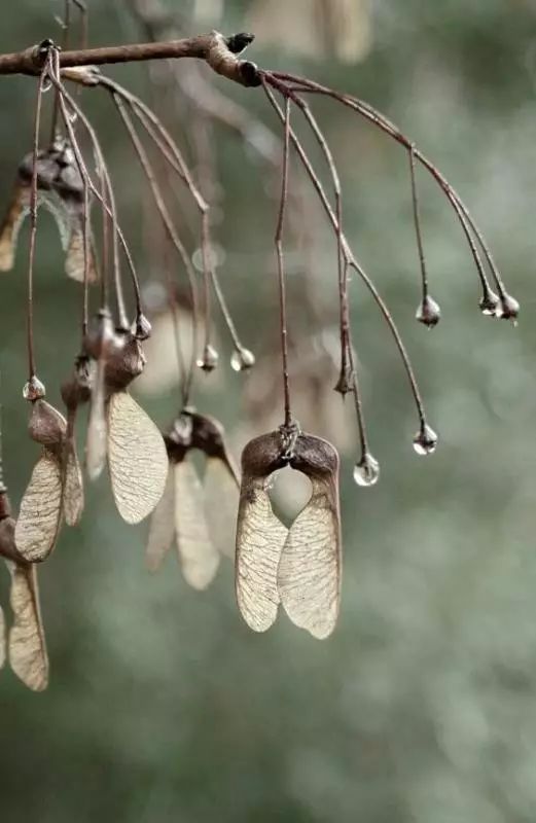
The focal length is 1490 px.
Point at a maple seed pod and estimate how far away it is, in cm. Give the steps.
Position in the image: (295, 546)
Edge pixels: (295, 427), (295, 624)
Size in the image = 624 - 427 = 197 px
Actual size ≈ 3.0 cm
Depth = focal length × actual size / size in the image = 1490 × 3.0 / 197 = 22.7 cm
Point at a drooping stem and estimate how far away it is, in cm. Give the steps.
Position in the image: (343, 283)
Edge pixels: (296, 95), (364, 456)
Size in the image = √((364 - 296)² + (456 - 95)²) = 367 px
Actual size ≈ 5.8 cm
Depth = focal length × actual size / size in the image = 1490 × 5.8 / 367 = 23.5 cm
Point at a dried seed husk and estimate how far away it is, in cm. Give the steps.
Position in the image: (314, 543)
Edge pixels: (310, 632), (318, 438)
Size in the image = √((318 - 310)² + (632 - 438)²) = 194 px
Actual size ≈ 2.9 cm
Depth = focal length × actual size / size in the image = 1490 × 2.9 / 194 = 22.3 cm
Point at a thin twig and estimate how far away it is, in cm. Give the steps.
Position in the image: (352, 260)
Edge pixels: (265, 75), (423, 424)
Size in the image = √((423 - 265)² + (424 - 75)²) = 383 px
Actual size ≈ 6.2 cm
Depth = focal length × actual size / size in the image = 1490 × 6.2 / 383 = 24.1 cm
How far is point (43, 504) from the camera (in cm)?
21.8
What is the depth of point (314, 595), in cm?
22.1
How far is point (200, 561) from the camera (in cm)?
26.5
